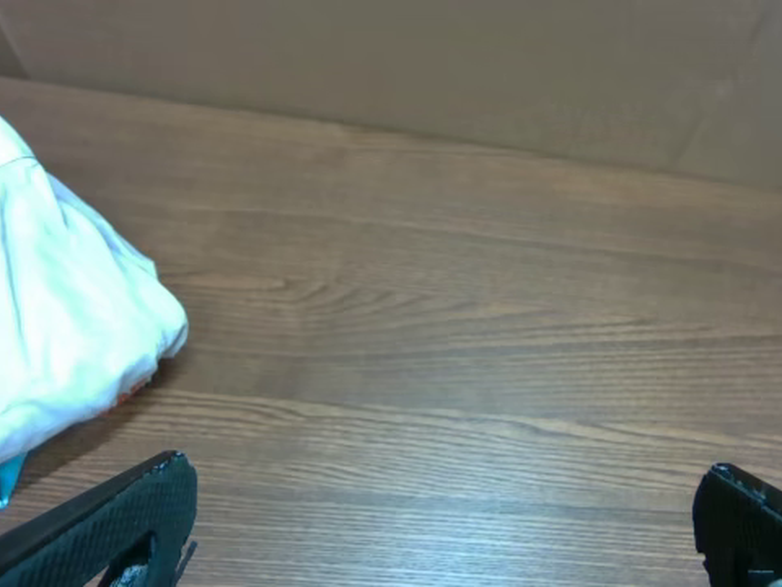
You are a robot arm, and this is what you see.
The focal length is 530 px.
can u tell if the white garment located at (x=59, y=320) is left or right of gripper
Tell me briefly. Hmm, left.
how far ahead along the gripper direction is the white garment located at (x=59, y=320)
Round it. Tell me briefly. 22 cm forward.
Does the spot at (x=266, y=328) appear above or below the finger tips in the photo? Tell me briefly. The spot at (x=266, y=328) appears above the finger tips in the photo.
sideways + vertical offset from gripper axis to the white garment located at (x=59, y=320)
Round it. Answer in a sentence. Move 25 cm left and 9 cm down.
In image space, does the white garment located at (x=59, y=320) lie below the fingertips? No.
